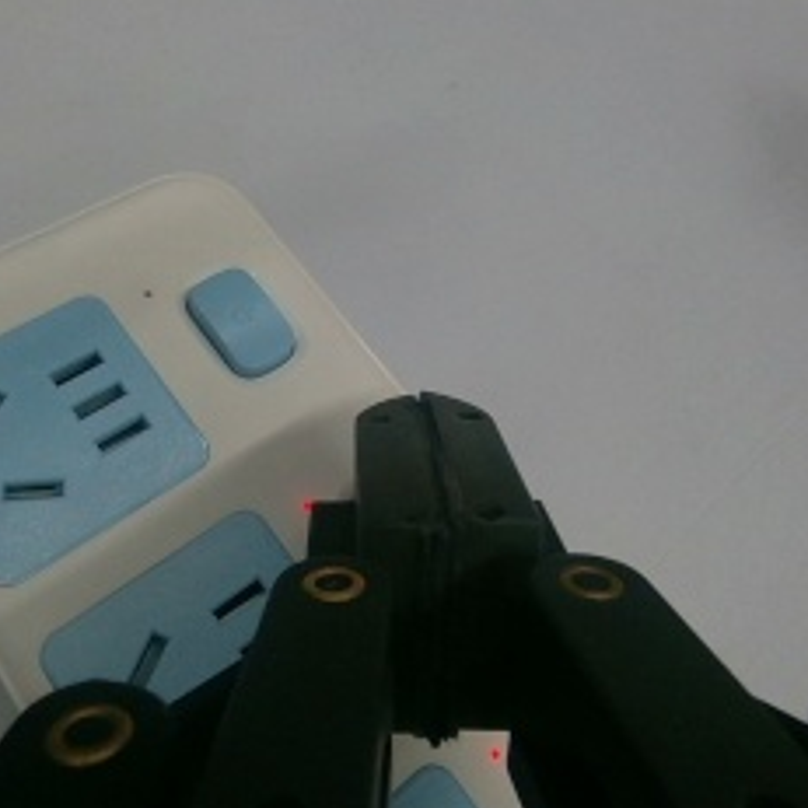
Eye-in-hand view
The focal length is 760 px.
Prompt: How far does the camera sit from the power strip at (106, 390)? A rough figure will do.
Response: 0.11 metres

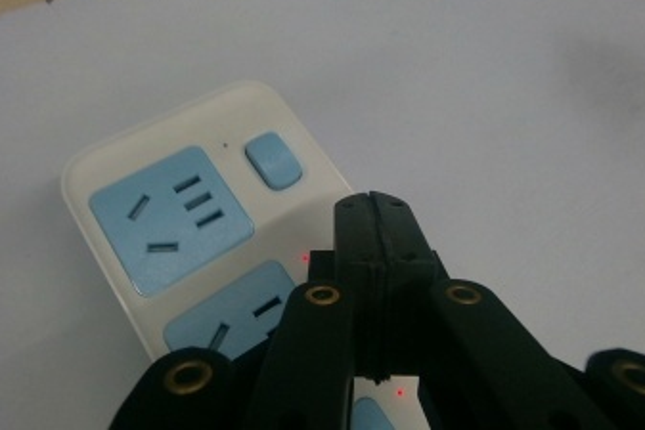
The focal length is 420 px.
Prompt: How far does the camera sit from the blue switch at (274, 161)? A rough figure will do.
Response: 0.12 metres

